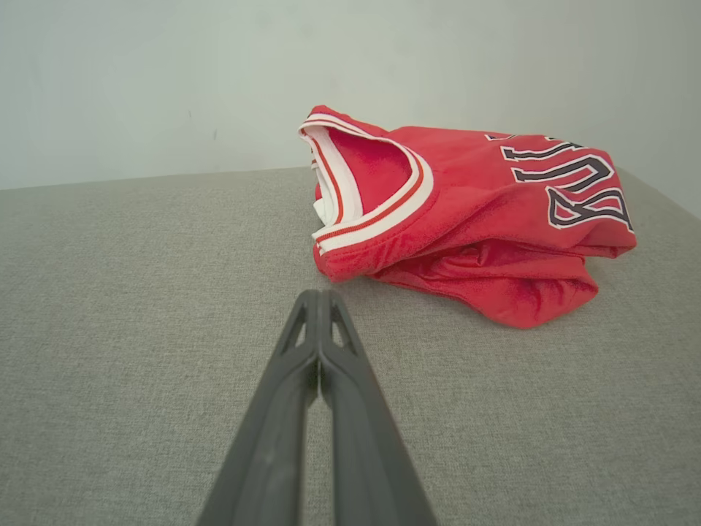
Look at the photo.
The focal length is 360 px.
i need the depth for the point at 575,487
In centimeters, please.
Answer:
16 cm from the camera.
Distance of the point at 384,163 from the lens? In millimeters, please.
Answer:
Close to 266 mm.
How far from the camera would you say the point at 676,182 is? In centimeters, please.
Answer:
Approximately 66 cm.
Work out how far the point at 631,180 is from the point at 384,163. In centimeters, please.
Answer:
About 33 cm.
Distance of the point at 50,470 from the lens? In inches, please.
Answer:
Approximately 7 in.
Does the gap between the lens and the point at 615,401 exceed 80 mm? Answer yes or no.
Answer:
yes
